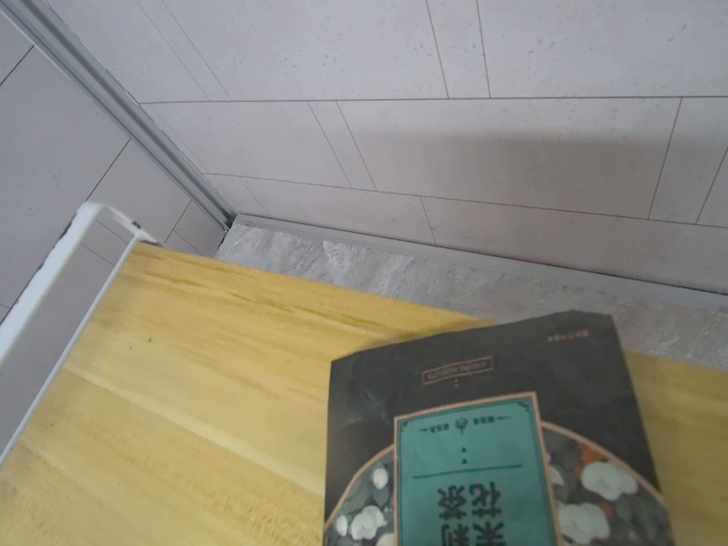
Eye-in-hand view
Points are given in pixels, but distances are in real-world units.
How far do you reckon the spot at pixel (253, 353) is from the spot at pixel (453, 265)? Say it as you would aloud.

forty-one centimetres

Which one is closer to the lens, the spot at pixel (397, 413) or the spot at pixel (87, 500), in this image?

the spot at pixel (397, 413)

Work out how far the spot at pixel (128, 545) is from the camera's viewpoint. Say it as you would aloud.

thirteen centimetres

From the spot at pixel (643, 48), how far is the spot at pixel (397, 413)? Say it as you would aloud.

twenty-nine centimetres

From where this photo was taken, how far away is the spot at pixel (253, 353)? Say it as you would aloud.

fourteen centimetres

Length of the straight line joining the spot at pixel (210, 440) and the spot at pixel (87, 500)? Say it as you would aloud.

five centimetres

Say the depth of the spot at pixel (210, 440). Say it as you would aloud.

thirteen centimetres

